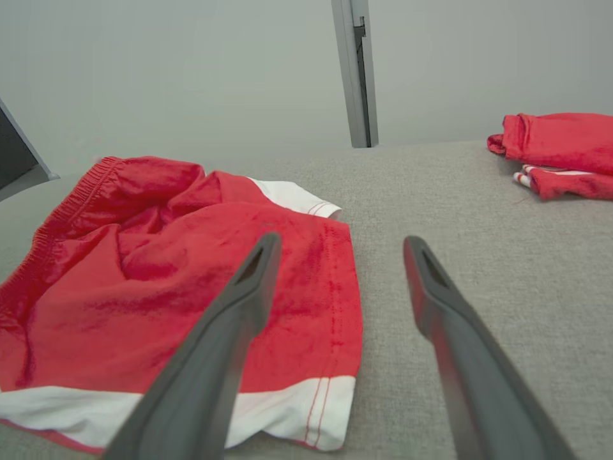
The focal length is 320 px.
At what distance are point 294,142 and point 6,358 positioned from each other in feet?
2.069

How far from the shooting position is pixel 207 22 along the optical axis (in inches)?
25.24

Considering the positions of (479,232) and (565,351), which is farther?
(479,232)

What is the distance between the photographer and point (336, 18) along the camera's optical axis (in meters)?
0.573

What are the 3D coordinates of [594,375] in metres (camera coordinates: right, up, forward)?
(0.143, -0.073, 0.136)

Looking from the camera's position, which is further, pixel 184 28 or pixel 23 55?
pixel 23 55

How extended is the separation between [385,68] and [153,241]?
0.561 m

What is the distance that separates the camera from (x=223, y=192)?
247mm

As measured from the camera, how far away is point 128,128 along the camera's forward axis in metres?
0.858

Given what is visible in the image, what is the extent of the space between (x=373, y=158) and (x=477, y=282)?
23.7 cm

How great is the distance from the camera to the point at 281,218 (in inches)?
8.74

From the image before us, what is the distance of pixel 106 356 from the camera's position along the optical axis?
0.202 m

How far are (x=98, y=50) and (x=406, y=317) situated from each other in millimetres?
902

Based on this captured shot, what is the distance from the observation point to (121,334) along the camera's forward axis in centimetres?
20.6

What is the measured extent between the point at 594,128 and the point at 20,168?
2586 millimetres

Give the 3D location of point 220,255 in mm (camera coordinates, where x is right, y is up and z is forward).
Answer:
(-53, -15, 201)

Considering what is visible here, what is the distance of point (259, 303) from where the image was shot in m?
0.085

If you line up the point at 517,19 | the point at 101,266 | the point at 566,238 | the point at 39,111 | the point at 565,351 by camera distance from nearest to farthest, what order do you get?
the point at 565,351
the point at 566,238
the point at 101,266
the point at 517,19
the point at 39,111

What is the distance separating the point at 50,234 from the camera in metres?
0.284

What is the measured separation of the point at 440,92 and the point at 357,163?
36.1 cm

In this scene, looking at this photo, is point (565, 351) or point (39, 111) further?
point (39, 111)

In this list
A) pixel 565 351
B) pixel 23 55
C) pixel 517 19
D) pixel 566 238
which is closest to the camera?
pixel 565 351

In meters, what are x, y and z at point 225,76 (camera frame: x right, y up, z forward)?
(-0.178, 0.337, 0.702)
